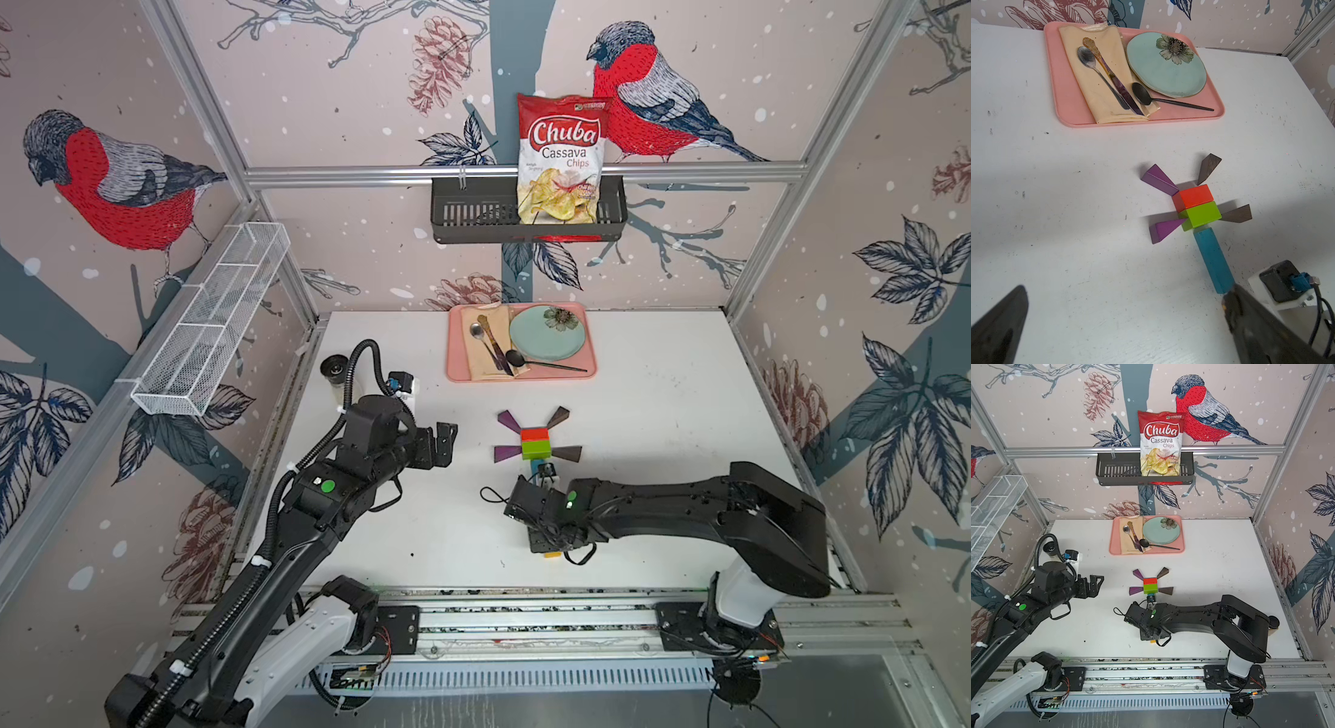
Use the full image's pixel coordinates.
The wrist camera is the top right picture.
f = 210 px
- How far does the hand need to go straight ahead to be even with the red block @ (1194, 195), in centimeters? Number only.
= 23.3
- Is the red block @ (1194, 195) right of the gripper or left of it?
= right
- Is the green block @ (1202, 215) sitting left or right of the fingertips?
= right
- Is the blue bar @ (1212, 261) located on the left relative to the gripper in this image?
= no
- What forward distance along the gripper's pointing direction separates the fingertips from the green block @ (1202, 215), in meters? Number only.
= 0.211
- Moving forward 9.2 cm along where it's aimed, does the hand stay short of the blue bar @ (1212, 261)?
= yes
